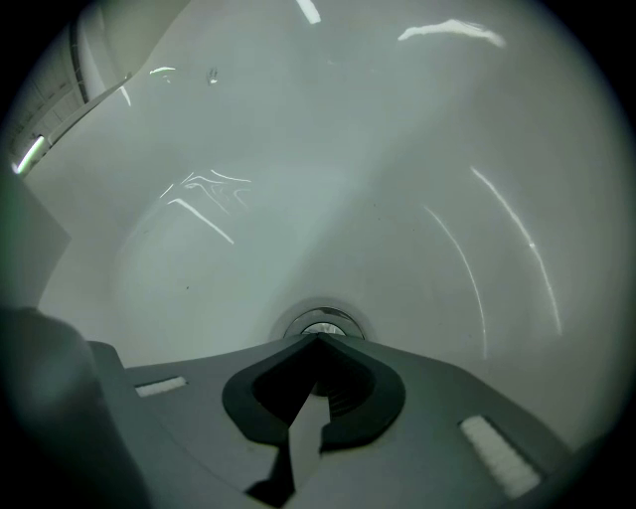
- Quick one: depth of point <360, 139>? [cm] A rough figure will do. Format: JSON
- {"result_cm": 15}
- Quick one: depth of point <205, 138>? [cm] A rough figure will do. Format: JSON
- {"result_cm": 23}
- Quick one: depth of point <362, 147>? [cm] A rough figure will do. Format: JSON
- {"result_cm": 15}
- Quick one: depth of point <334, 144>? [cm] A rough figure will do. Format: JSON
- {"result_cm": 16}
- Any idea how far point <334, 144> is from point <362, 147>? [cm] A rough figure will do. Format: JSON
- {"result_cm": 4}
